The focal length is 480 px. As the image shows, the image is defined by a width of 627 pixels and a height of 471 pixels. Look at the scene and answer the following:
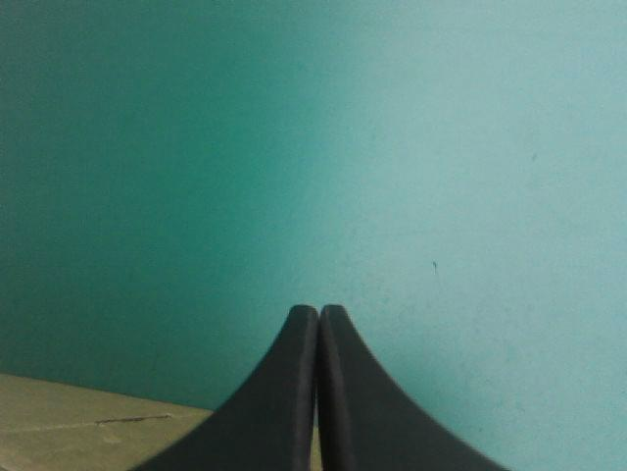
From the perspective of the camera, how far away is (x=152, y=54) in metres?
0.356

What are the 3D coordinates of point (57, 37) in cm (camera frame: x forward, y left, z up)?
(37.7, 19.6, 13.5)

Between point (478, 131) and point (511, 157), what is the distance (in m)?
0.025

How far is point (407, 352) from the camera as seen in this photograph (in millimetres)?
262

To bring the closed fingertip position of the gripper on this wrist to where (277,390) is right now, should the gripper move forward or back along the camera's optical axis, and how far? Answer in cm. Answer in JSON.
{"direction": "back", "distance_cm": 4.2}

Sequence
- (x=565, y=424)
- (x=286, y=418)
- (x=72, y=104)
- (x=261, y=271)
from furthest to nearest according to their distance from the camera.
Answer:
(x=72, y=104) > (x=261, y=271) > (x=565, y=424) > (x=286, y=418)

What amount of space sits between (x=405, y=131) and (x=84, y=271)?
22.1cm

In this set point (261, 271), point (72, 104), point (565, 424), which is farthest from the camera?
point (72, 104)

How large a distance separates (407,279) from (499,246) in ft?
0.177

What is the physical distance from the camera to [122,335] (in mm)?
293

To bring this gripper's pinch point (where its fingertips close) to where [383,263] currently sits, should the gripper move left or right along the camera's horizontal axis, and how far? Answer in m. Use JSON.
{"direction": "right", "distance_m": 0.040}

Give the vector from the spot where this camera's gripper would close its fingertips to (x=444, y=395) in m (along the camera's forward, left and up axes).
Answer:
(0.131, -0.067, -0.063)

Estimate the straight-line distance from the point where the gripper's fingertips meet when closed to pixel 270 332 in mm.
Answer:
161

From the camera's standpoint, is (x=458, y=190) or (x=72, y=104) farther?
(x=72, y=104)

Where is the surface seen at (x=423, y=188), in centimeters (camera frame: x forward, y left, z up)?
(28.9, -6.7, 1.4)

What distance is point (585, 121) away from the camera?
0.939ft

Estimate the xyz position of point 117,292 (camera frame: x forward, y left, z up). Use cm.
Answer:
(30.2, 12.1, -5.0)

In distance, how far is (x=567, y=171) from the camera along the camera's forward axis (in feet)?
0.915

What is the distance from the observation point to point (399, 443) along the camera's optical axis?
6.6 cm

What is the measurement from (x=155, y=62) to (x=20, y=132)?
0.110m

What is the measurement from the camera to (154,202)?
318 millimetres

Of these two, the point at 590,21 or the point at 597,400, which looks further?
the point at 590,21

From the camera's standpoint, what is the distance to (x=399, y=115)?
1.008 feet

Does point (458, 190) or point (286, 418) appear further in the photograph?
point (458, 190)

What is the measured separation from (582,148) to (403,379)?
0.547 feet

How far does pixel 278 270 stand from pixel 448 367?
4.25 inches

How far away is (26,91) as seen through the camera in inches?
14.36
